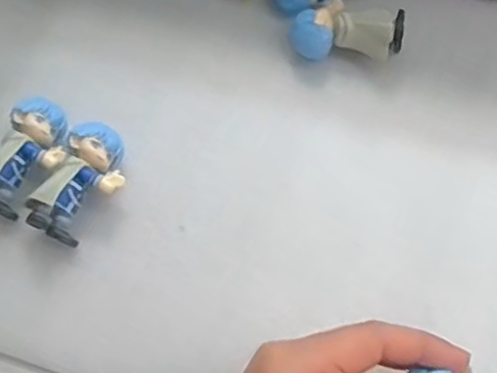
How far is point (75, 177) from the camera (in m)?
0.328
